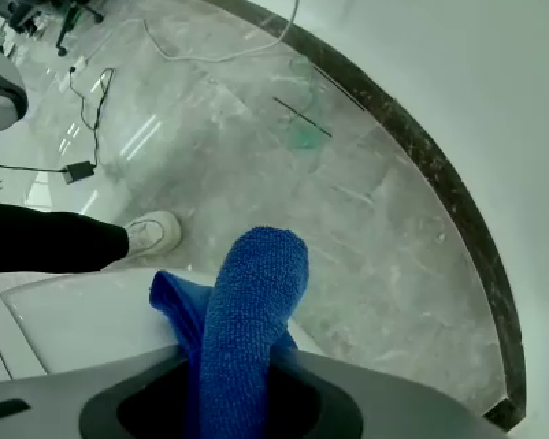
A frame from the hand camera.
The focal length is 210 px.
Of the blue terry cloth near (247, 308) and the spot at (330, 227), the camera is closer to the blue terry cloth near (247, 308).
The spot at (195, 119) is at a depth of 511 mm.
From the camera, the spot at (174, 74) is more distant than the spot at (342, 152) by 102 mm.
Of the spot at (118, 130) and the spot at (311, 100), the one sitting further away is the spot at (118, 130).
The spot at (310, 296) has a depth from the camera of 425 mm.
